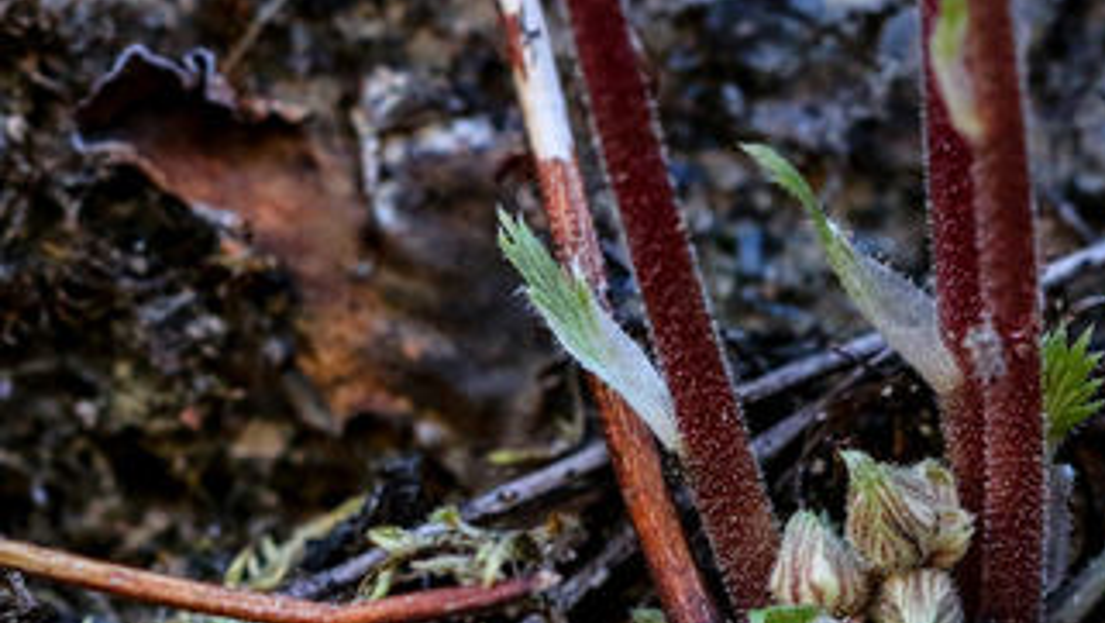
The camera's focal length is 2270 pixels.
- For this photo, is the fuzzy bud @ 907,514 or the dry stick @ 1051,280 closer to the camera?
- The fuzzy bud.
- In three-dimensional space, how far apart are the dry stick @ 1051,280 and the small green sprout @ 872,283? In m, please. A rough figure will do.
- Approx. 0.02 meters.
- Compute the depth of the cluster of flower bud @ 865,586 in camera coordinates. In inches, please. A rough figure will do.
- Approx. 4 inches.
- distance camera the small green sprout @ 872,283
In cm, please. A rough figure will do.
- Approx. 11 centimeters.
